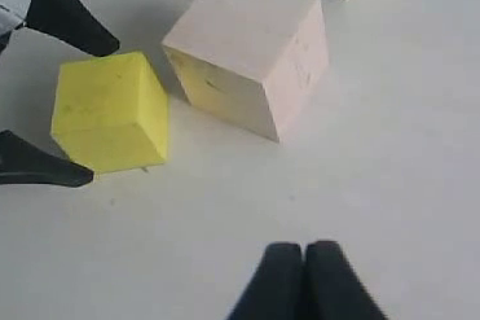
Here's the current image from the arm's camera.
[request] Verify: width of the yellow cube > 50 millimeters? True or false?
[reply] true
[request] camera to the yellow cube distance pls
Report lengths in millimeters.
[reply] approx. 417 millimeters
